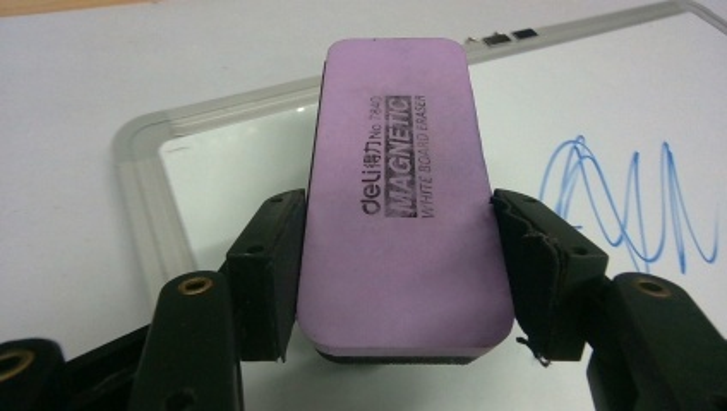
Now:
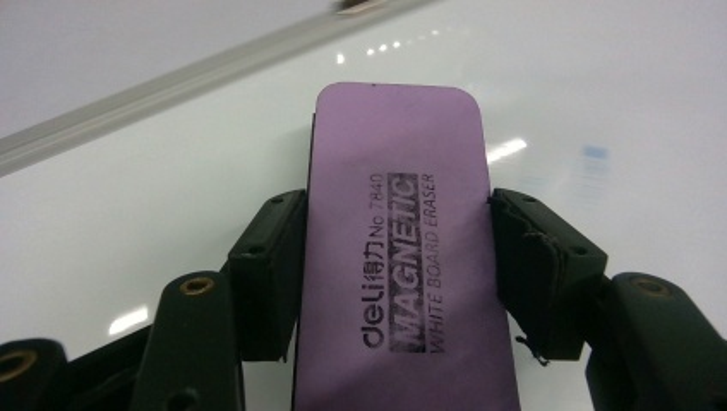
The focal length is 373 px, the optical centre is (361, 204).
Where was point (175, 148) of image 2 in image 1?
hidden
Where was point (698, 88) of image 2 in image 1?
[703, 115]
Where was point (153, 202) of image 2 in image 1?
hidden
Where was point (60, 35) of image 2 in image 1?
[255, 29]
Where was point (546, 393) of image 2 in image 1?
[675, 272]
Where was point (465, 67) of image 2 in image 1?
[568, 87]
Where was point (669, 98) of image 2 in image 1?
[689, 118]
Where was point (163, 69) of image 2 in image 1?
hidden
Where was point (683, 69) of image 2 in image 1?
[692, 104]
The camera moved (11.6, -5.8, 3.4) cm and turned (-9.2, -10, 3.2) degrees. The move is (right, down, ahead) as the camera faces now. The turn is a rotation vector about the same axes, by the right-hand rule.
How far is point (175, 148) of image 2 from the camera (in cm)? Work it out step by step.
Same point in image 1: hidden, so can't triangulate
Depth by eye ≈ 14.3 cm
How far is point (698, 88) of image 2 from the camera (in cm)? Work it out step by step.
Same point in image 1: (703, 115)
Lens distortion: small
With the camera's turn undone = (703, 115) rotated by (9.2, 10, -3.2) degrees = (870, -7)
Disparity in x = 870 − 698 = 172 px
Pixels from centre = 870 − 361 = 509 px
Depth = (focal length × move right − pixels from centre × move ahead) / disparity = (373 × 11.6 − 509 × 3.4) / 172 = (4326.8 − 1730.6) / 172 = 2596.2 / 172 = 15.1 cm
